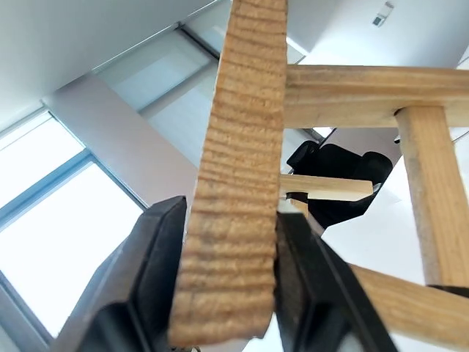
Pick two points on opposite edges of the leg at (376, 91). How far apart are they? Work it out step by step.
Actual size ≈ 3.7 cm
Edge pixels: (376, 67), (376, 127)
Size in pixels = 127 - 67 = 60 px
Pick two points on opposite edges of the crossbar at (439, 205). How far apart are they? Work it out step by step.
Actual size ≈ 9.3 cm
Edge pixels: (422, 106), (454, 285)
Size in pixels = √((454 - 422)² + (285 - 106)²) = 182 px
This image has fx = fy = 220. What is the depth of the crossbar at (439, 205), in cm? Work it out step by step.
Distance from the camera = focal length × actual size / size in pixels = 220 × 9.3 / 182 = 11.2 cm
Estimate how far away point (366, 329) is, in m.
0.049
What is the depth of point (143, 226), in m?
0.070
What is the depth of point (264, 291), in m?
0.067
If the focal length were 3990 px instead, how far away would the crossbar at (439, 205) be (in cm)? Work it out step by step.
Distance from the camera = focal length × actual size / size in pixels = 3990 × 9.3 / 182 = 203.9 cm
